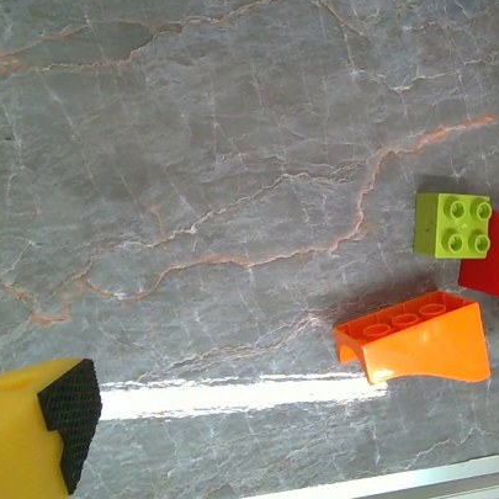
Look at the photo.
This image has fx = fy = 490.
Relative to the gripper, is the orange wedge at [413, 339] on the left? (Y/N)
N

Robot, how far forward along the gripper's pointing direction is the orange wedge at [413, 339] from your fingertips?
Estimated 100mm.

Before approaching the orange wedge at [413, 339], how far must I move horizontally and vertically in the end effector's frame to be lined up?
It's 47mm to the right and 77mm down.

